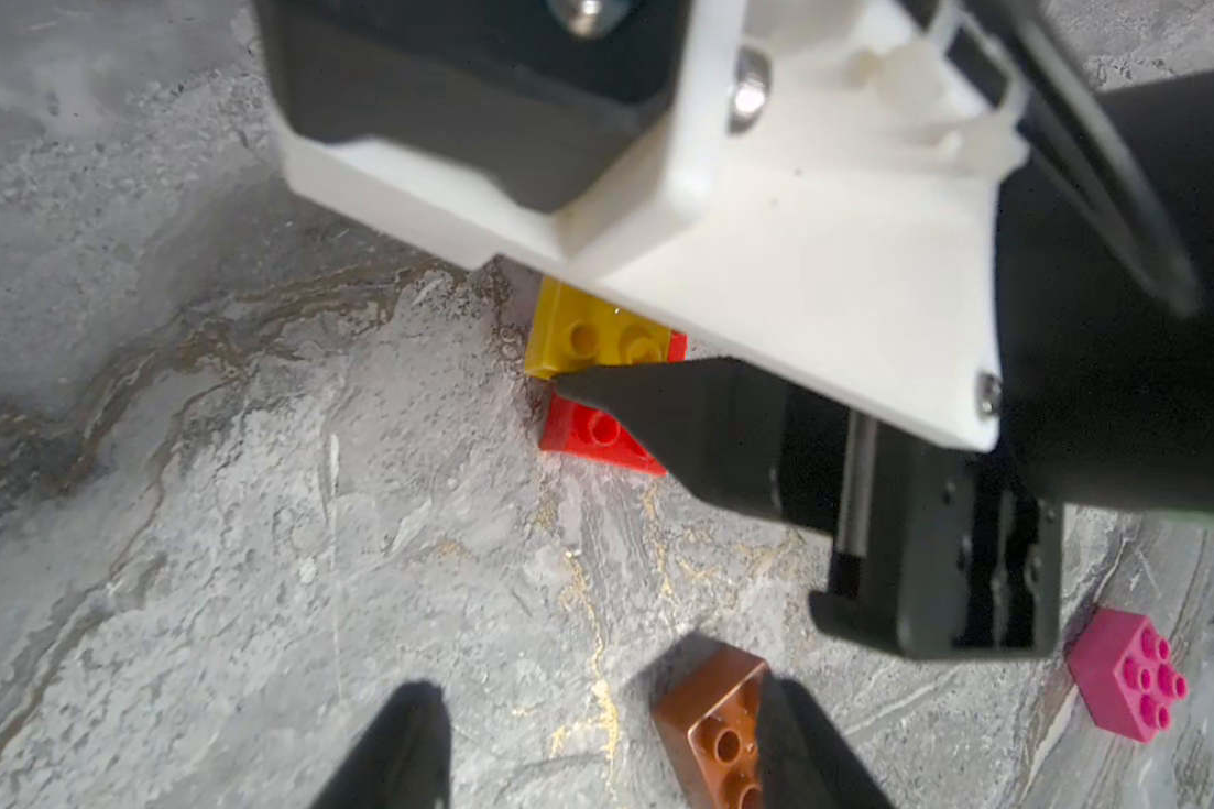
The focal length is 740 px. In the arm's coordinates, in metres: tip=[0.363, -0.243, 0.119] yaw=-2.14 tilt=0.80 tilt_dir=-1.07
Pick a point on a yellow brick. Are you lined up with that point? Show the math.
Yellow brick: pixel (559, 345)
Where the gripper would land if lowered vertically: (421, 602)
Error right in the image ≈ 0.028 m
Error up in the image ≈ 0.061 m
Image right, in the arm's axes = (cos(yaw), sin(yaw)) = (cos(-2.14), sin(-2.14)) = (-0.539, -0.842)
Image up, in the arm's axes = (-sin(yaw), cos(yaw)) = (0.842, -0.539)
Move = error right × image right + error up × image up = 0.028 × (-0.539, -0.842) + 0.061 × (0.842, -0.539) = (0.036, -0.056) m
Target = tip + move = (0.363, -0.243) + (0.036, -0.056) = (0.399, -0.299) m
Length of the move = √(0.036² + (-0.056)²) = 0.067 m
Lined up (within 0.02 m)? 0.067 ≥ 0.02, so no
